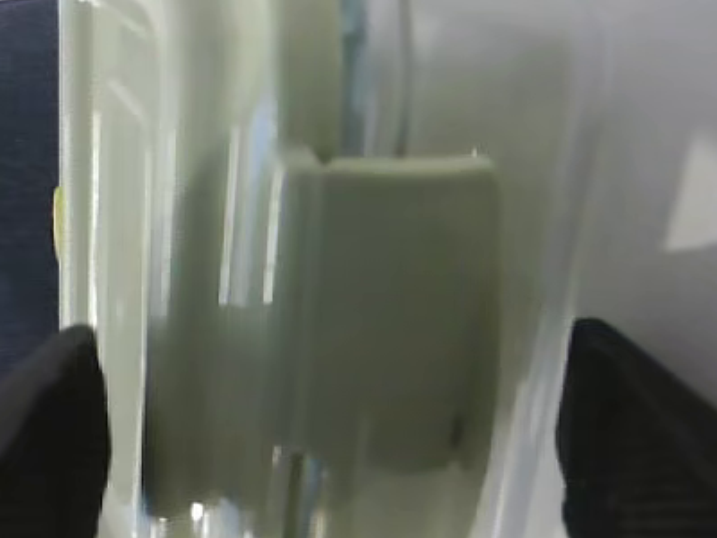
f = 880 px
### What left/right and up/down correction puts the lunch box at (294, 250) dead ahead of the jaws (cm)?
0.4 centimetres left and 3.2 centimetres up, then it's aligned.

